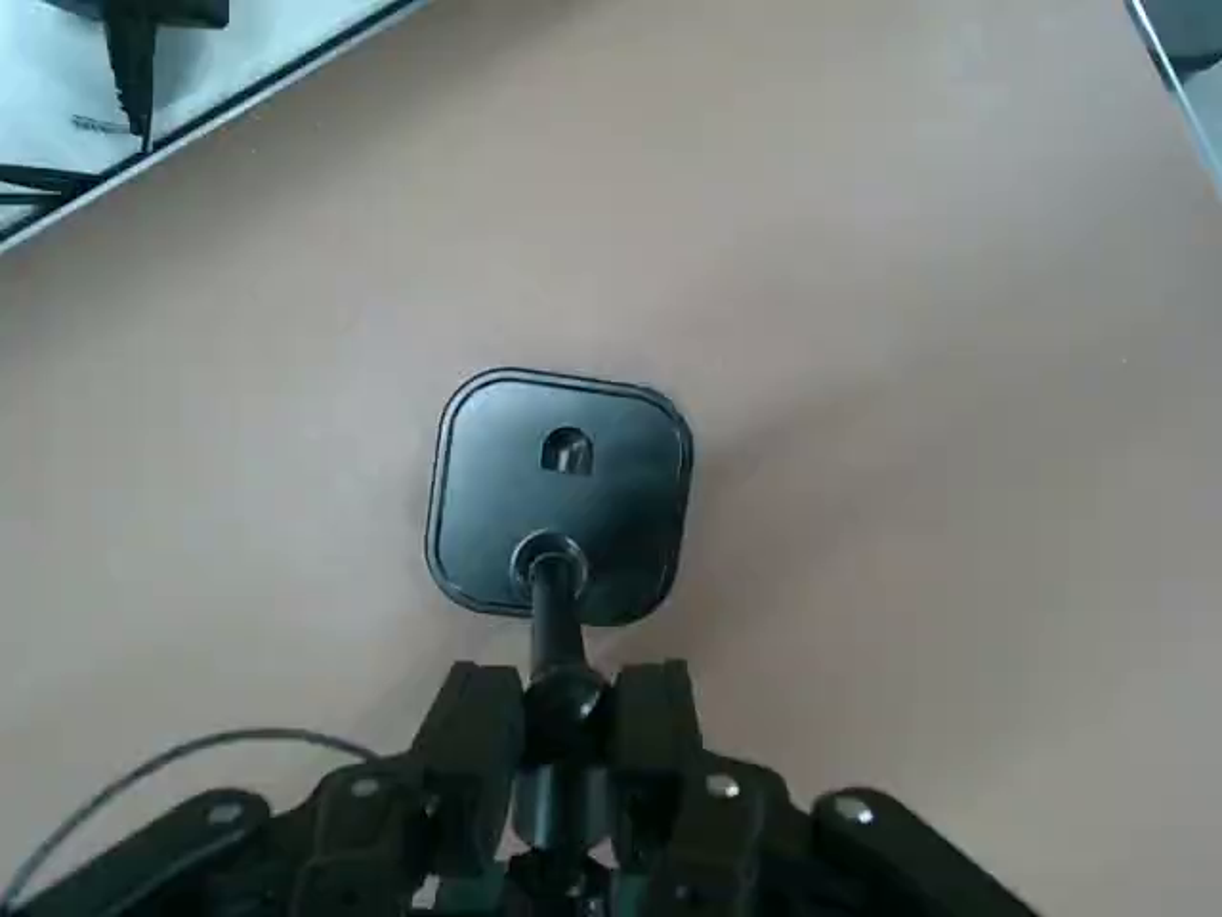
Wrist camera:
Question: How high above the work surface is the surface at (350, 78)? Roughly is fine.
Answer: 0 centimeters

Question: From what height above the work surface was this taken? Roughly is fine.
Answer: 38 centimeters

